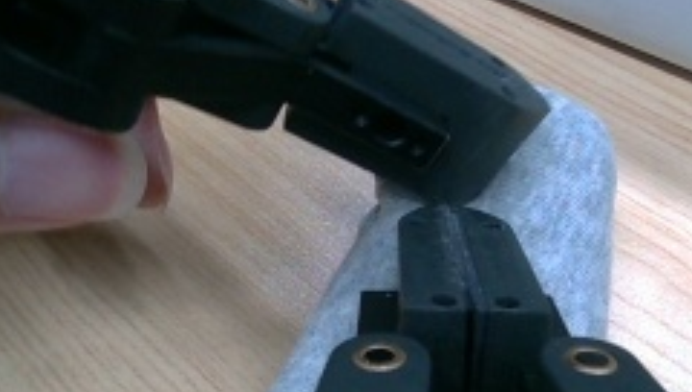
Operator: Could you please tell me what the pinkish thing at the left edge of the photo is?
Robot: It looks like part of a person's hand, with a fingertip and nail showing.
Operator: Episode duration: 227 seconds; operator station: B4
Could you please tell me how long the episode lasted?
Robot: The episode lasted 227 seconds.
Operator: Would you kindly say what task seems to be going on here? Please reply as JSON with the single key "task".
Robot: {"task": "handling a piece of grey fabric with black grippers"}
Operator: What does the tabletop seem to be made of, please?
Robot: It seems to be made of light wood, or something with a wood-grain finish.
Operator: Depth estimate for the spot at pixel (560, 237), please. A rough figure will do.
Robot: ~95 mm
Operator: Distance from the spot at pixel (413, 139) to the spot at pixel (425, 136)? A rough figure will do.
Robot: ~4 mm
